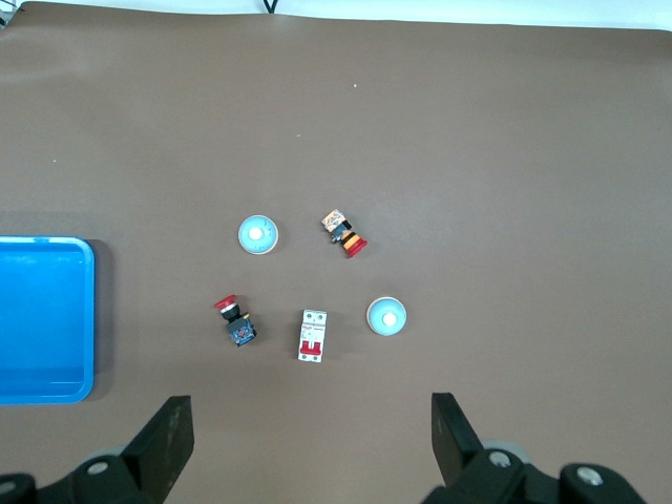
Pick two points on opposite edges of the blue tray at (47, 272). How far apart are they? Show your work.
Physical size ~ 26.0 cm
Edge pixels: (47, 237), (47, 403)
Size in pixels = 403 - 237 = 166 px
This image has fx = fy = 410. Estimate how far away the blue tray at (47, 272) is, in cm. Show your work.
Distance from the camera = focal length * physical size / size in pixels = 410 * 26.0 / 166 = 64.2 cm
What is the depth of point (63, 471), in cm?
66.0
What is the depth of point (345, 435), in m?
0.68
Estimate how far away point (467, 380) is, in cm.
68.2
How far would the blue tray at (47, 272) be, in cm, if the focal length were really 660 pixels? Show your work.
Distance from the camera = focal length * physical size / size in pixels = 660 * 26.0 / 166 = 103.4 cm
